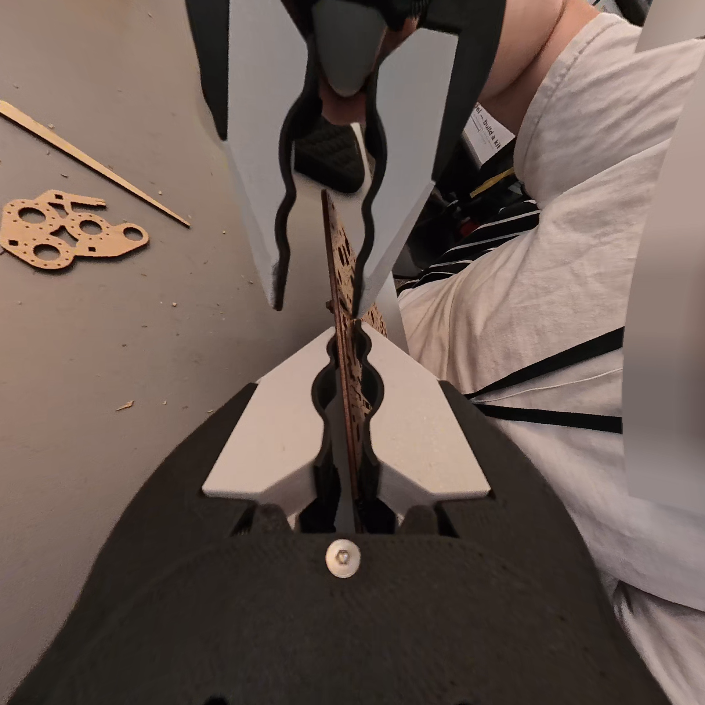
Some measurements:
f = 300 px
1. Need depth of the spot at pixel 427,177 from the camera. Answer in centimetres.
About 11 centimetres
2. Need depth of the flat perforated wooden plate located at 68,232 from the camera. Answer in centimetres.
About 17 centimetres
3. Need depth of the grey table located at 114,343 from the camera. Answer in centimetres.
About 16 centimetres
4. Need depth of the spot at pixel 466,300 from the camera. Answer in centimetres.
About 37 centimetres
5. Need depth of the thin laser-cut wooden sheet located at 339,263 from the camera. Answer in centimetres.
About 14 centimetres
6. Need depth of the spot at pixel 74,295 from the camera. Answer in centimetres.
About 16 centimetres
